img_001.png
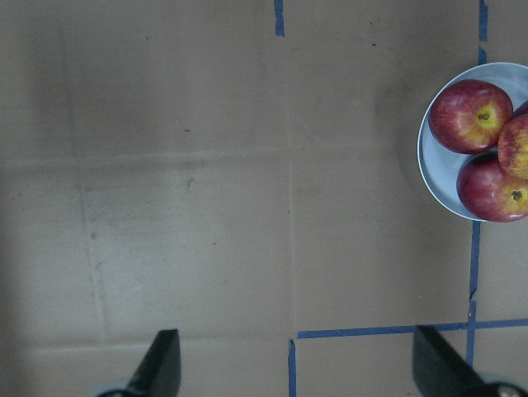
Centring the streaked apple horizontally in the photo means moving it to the left.
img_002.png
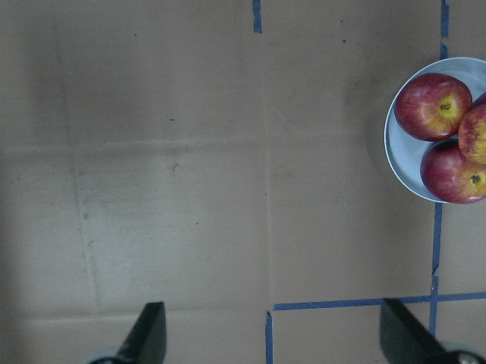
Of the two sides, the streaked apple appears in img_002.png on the right.
